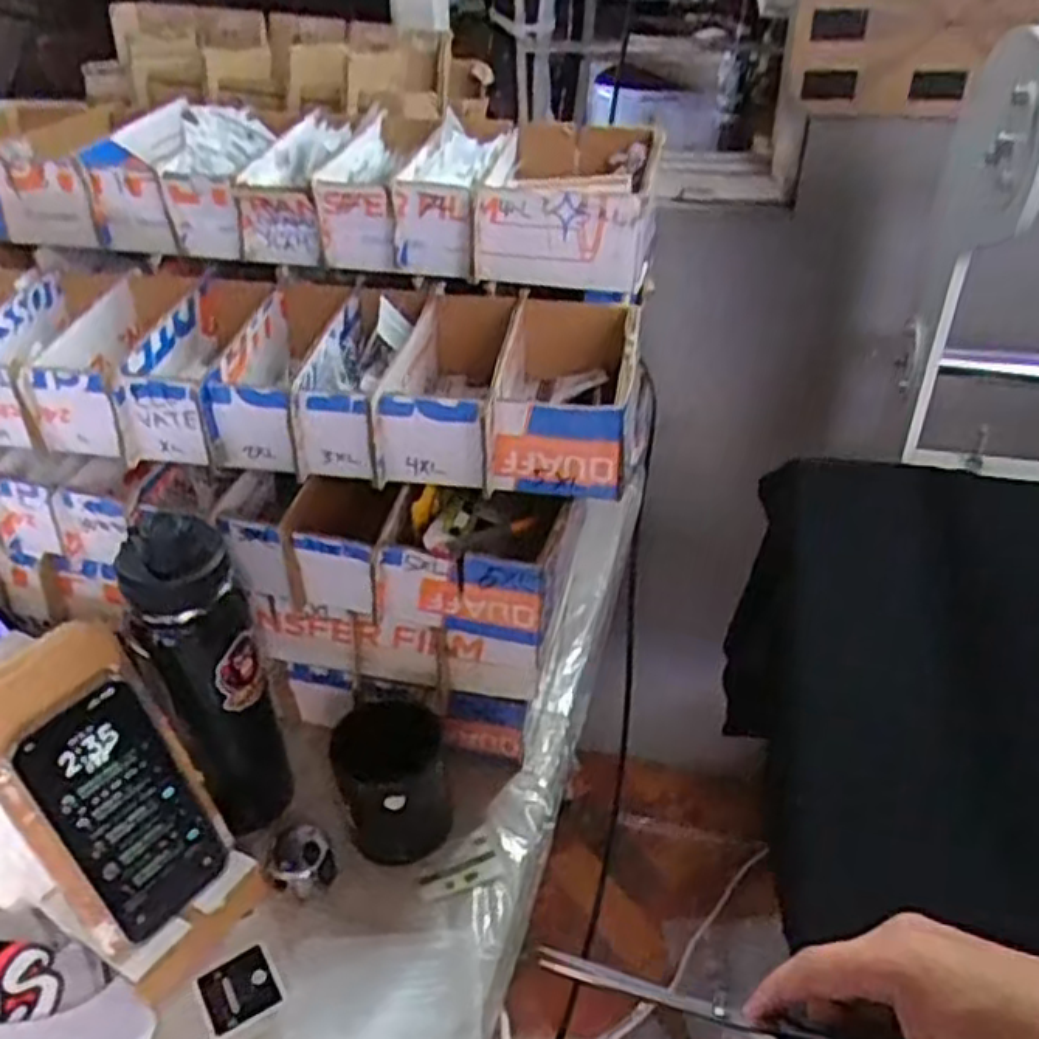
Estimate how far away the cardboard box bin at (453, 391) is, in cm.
67.9
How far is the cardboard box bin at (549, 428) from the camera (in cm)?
66.8
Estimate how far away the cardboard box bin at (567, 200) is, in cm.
75.3
